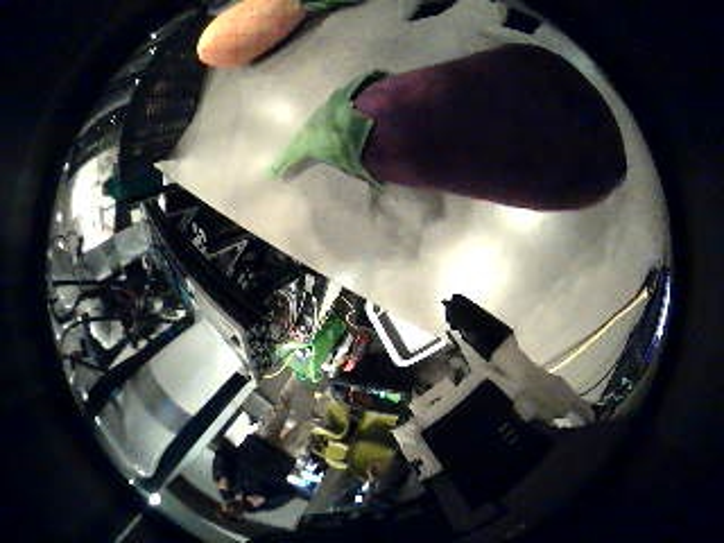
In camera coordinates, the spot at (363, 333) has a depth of 114 centimeters.
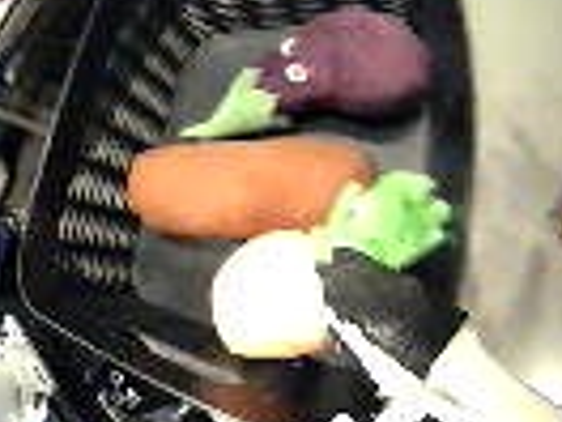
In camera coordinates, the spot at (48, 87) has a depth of 168 centimeters.
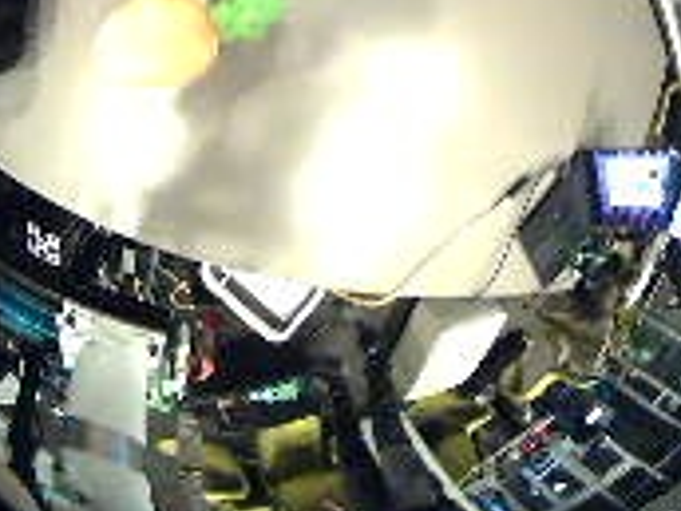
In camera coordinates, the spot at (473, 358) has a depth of 173 centimeters.
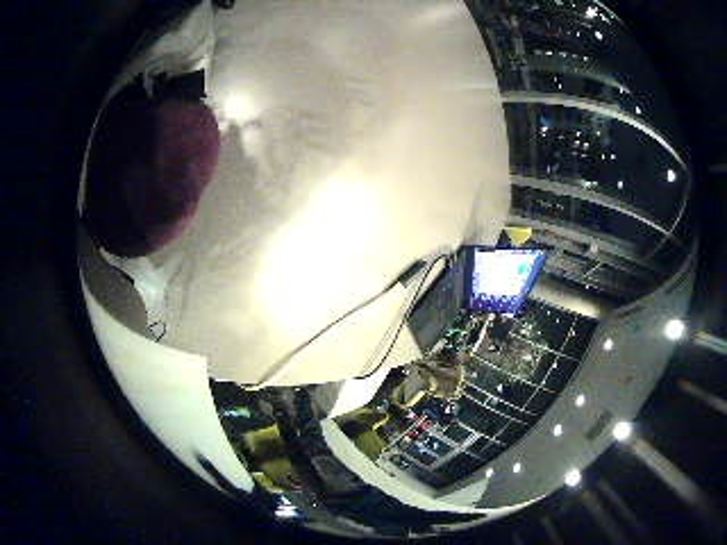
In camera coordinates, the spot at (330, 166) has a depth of 15 centimeters.
